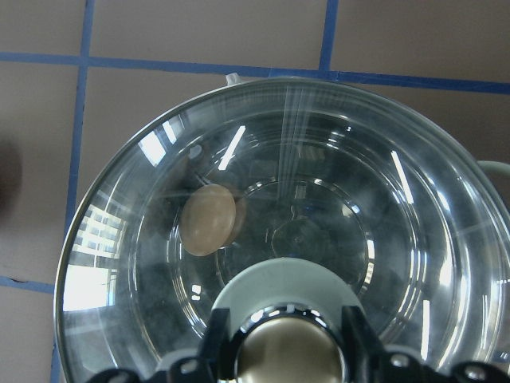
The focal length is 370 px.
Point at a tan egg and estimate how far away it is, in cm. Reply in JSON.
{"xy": [208, 219], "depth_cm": 26.4}
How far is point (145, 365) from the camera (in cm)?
22.9
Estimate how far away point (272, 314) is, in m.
0.14
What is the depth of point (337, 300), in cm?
15.4
